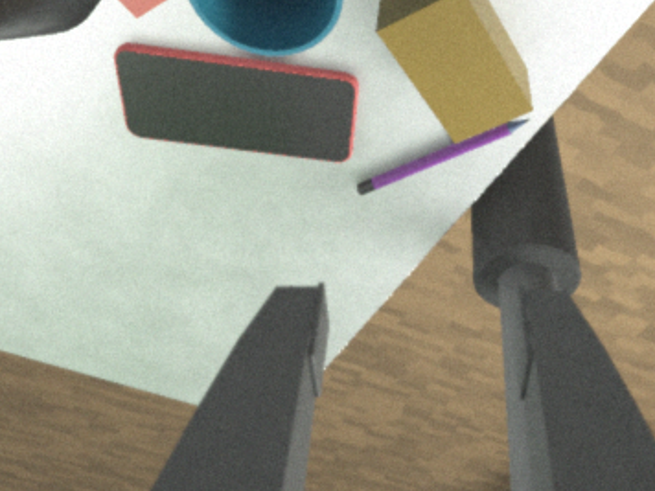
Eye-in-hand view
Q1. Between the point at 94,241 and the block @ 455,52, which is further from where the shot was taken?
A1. The point at 94,241.

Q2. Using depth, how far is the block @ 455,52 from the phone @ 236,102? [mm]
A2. Around 166 mm.

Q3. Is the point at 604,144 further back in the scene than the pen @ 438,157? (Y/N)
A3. Y.

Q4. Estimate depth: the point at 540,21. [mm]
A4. Around 421 mm.

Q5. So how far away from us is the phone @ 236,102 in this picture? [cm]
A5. Around 49.0 cm.

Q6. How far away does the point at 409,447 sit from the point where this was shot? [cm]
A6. Around 267.8 cm.

